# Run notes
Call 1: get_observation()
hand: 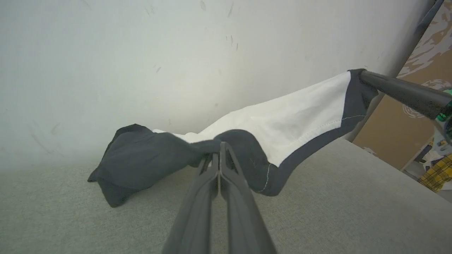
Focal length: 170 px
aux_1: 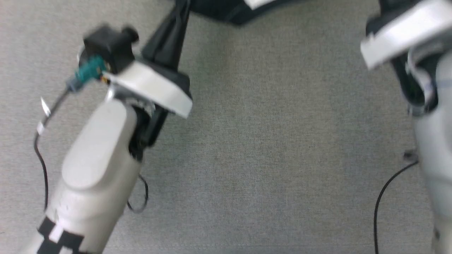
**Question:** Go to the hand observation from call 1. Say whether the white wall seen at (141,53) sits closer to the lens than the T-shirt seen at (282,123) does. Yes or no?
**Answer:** no

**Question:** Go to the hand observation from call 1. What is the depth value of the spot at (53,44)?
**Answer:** 24.2 centimeters

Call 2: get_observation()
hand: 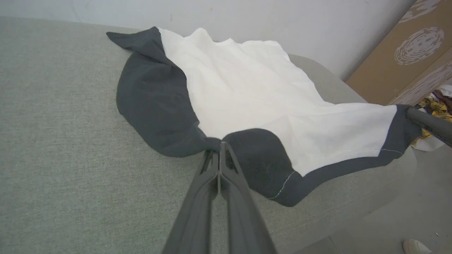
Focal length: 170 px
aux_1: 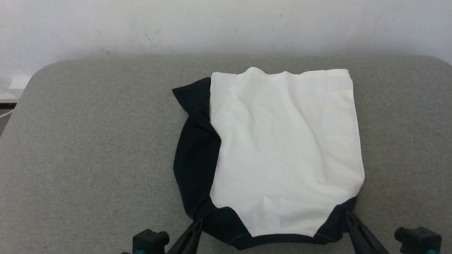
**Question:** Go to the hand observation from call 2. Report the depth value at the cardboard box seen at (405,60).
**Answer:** 82.6 centimeters

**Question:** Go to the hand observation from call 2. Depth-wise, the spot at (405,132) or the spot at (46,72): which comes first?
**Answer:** the spot at (405,132)

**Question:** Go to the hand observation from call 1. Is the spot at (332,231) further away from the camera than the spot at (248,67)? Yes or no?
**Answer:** no

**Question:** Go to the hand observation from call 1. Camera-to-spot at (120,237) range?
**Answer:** 18.0 centimeters

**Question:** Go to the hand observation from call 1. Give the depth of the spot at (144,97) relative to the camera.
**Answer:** 34.3 centimeters

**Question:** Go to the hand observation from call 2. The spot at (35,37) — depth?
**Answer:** 27.7 centimeters

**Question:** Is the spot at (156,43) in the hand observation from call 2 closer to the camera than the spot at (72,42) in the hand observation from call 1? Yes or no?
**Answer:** no

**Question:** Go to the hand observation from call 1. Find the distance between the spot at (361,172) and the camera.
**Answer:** 35.1 centimeters

